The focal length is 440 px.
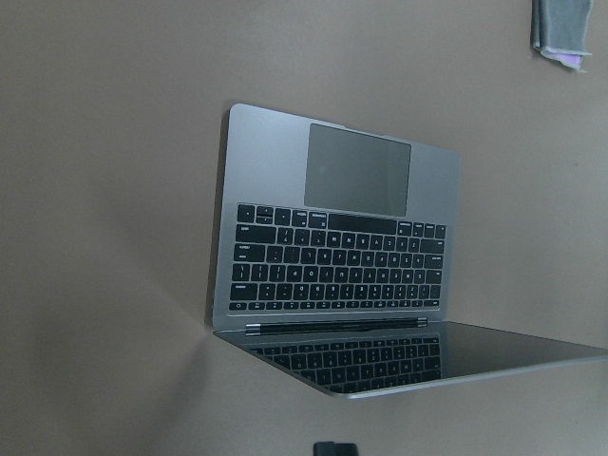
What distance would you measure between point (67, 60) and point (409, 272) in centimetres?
39.9

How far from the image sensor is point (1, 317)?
33.1cm

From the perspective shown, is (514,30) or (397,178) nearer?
(397,178)

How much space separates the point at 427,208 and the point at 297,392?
258 mm

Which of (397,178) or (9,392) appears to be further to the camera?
(397,178)

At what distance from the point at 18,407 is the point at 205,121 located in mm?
277

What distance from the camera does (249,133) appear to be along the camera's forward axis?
414 millimetres

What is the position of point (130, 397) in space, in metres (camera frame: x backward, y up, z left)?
(-0.381, -0.144, 0.150)

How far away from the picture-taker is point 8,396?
33.6cm

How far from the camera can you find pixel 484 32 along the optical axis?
1.902 feet

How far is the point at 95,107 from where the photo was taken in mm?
356

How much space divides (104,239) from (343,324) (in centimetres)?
25.4

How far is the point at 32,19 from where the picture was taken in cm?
33.2

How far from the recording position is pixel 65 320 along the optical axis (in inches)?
13.90

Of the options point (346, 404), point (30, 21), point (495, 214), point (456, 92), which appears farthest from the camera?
point (495, 214)

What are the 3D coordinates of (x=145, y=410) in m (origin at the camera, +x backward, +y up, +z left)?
(-0.388, -0.158, 0.139)

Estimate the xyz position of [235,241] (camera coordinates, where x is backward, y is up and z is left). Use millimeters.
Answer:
(-412, -10, 65)

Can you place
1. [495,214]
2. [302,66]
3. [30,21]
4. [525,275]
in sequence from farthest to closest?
[525,275], [495,214], [302,66], [30,21]

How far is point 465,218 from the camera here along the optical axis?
22.70 inches

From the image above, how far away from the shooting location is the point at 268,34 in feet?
1.403

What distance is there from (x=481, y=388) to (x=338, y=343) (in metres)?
0.345

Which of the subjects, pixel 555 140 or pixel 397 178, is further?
pixel 555 140

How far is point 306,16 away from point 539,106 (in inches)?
15.53
